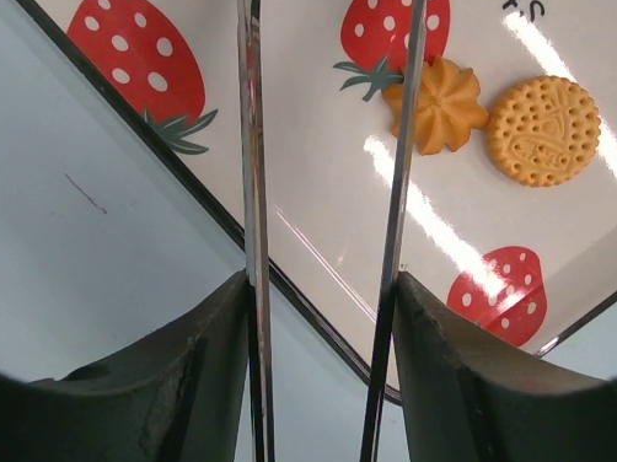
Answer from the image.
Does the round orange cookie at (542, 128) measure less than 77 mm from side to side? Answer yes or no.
Yes.
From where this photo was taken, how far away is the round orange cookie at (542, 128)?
It's roughly 207 mm from the lens.
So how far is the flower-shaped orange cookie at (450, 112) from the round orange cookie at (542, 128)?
approx 41 mm
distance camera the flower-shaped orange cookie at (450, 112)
Roughly 204 mm from the viewpoint.
